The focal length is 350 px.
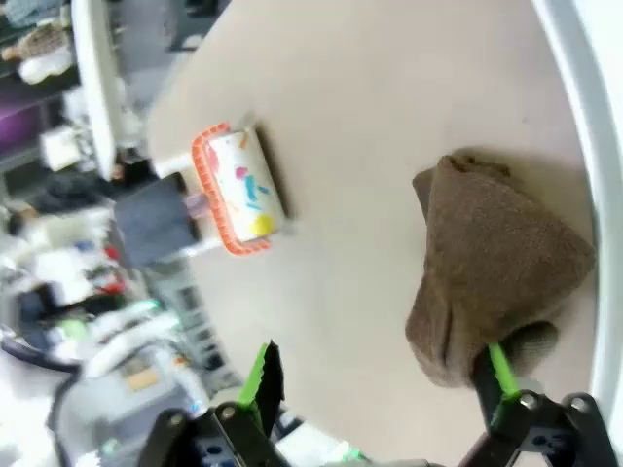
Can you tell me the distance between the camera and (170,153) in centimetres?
59.5

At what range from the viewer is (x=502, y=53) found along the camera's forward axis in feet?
0.469

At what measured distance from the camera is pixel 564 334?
0.169m

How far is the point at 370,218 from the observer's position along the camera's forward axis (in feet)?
0.888

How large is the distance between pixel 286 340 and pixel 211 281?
0.241 meters

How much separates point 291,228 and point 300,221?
1.9cm

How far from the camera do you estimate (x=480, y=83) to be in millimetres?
161

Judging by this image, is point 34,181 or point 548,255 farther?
point 34,181

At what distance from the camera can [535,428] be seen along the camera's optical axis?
0.072m

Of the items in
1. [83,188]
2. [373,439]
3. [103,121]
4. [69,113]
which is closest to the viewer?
[373,439]

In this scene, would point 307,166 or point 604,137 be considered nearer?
point 604,137

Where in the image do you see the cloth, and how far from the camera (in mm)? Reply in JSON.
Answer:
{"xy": [497, 264], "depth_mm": 137}

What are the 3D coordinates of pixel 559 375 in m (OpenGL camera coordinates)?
(0.164, -0.085, -0.178)

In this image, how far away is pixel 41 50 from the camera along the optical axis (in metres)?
2.973

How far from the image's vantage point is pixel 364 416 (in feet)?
1.289

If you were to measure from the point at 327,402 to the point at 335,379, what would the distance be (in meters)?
0.069

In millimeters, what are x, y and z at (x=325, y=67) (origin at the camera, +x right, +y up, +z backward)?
(14, 133, -245)

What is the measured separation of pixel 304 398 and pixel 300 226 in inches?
12.03
